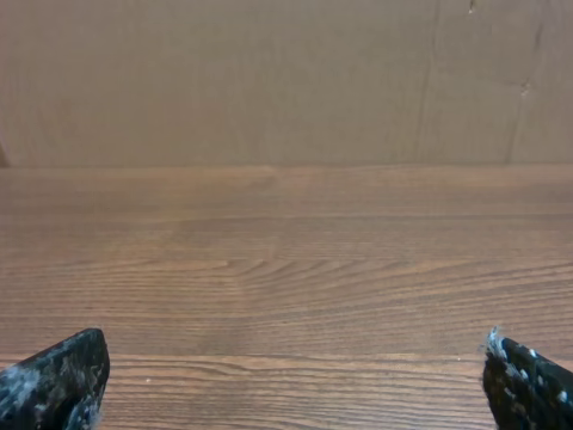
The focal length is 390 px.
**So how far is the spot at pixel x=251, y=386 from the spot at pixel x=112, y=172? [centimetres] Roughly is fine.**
About 47 cm.

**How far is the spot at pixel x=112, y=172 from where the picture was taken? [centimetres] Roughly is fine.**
Maybe 63 cm.

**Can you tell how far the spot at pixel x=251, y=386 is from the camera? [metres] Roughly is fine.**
It's roughly 0.28 m from the lens.

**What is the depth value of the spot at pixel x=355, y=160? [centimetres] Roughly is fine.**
62 cm from the camera.

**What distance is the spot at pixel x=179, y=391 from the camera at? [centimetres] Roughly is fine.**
28 cm, roughly.

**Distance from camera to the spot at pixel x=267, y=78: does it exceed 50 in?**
no

